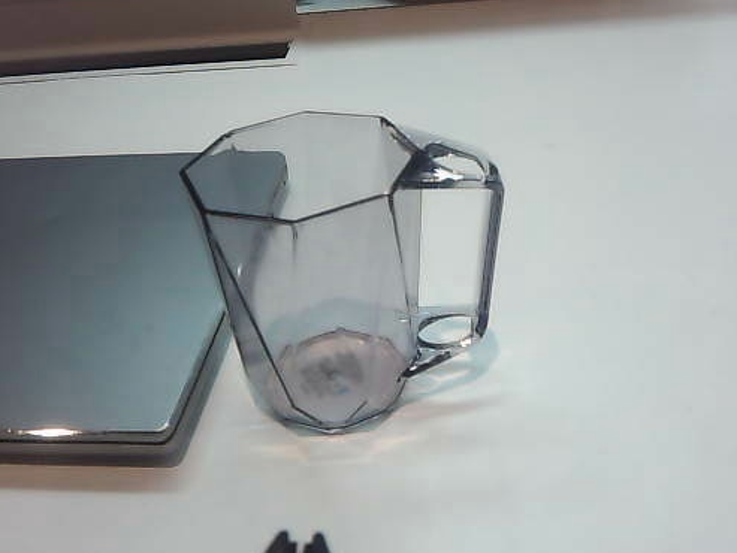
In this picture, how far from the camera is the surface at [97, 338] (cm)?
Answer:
29.5 cm
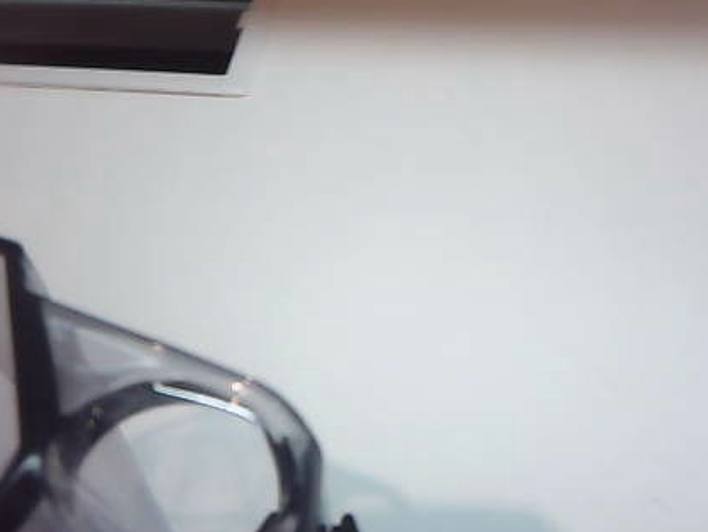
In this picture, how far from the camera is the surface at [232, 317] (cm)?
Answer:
32.4 cm
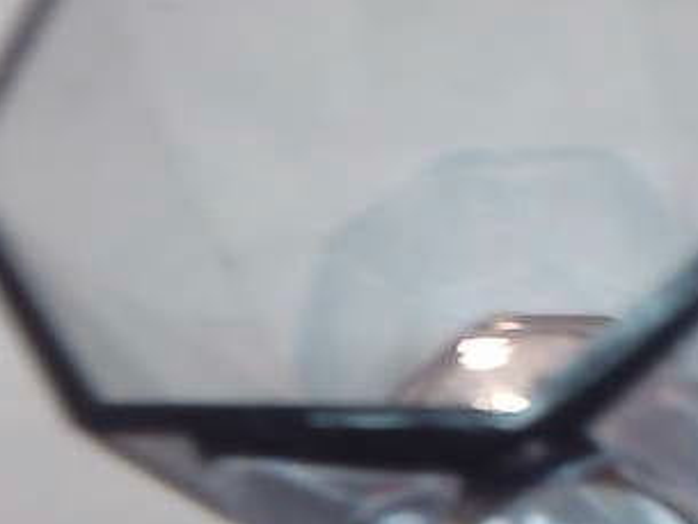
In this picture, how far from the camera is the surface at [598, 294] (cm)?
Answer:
18.5 cm
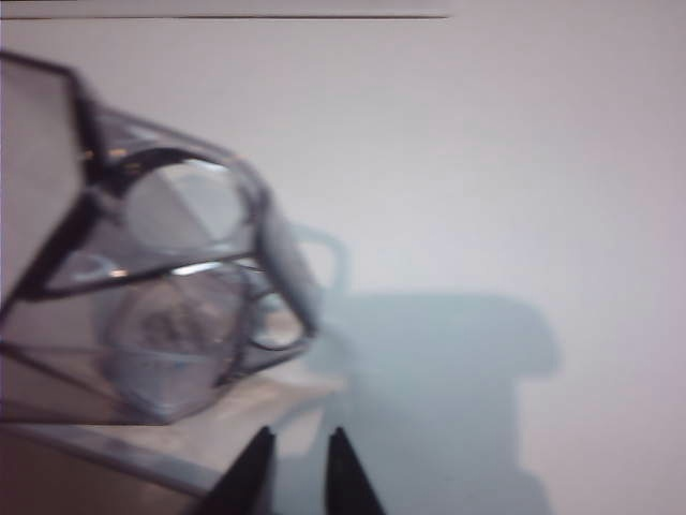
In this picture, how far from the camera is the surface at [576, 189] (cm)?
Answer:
17.9 cm
